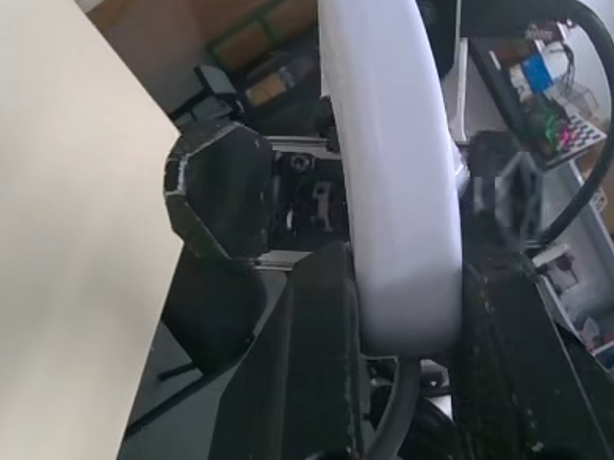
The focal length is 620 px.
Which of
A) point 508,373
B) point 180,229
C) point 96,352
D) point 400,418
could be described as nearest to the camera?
point 508,373

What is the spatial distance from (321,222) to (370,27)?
81mm

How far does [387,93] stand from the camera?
8.6 cm

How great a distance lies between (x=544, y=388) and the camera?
0.06m

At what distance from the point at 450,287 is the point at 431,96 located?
0.03 m

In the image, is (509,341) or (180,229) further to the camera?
(180,229)

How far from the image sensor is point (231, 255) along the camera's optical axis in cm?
15.2

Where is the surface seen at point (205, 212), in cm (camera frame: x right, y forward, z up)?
(-2.2, 14.0, 0.4)

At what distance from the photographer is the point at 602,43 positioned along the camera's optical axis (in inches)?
6.76

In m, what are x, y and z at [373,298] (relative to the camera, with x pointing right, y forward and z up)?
(0.009, 0.082, -0.009)

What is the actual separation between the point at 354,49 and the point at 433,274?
0.03 m

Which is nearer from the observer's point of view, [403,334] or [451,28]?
[403,334]

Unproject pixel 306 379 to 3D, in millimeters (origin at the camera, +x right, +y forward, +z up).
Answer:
(0, 65, -16)

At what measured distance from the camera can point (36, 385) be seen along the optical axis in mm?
338

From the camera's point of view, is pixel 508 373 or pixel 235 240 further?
pixel 235 240

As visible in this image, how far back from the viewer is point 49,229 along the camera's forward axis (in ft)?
1.35

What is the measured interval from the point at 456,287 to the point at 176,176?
75 mm

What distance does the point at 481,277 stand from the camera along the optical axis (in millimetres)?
76

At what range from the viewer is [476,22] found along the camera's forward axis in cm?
17.4

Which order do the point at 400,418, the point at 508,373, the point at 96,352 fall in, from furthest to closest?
the point at 96,352, the point at 400,418, the point at 508,373

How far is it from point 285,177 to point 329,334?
0.10 meters

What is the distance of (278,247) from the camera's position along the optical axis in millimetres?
165
